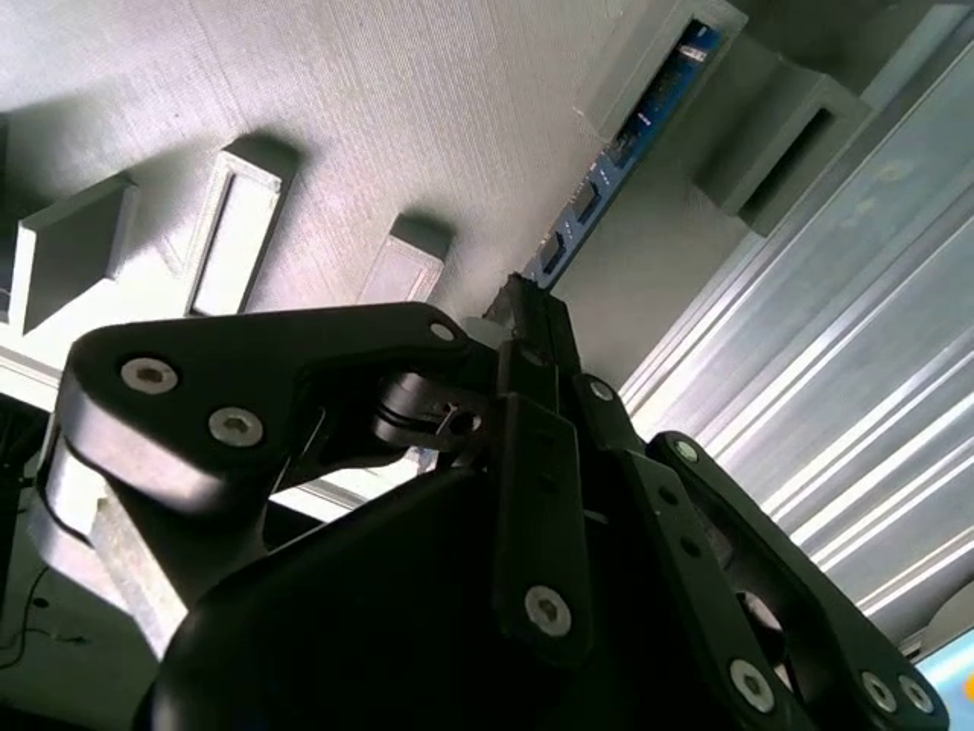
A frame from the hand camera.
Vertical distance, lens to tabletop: 16.5 centimetres
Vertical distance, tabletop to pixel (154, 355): 10.1 centimetres
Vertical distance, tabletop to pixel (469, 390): 7.4 centimetres
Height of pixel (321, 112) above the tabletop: 0.0 centimetres
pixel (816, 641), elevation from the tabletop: 11.4 centimetres
